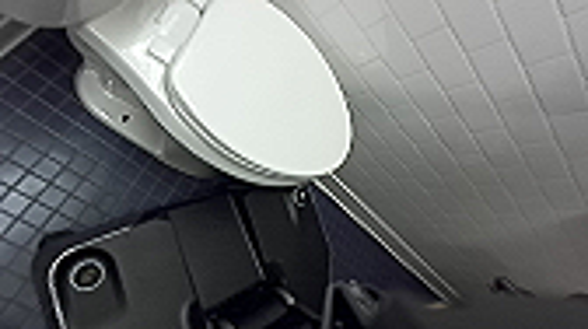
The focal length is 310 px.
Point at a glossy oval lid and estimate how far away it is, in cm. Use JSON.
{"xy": [253, 89], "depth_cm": 62.3}
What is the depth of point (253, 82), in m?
0.625
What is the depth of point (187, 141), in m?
0.577
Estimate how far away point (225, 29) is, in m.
0.603
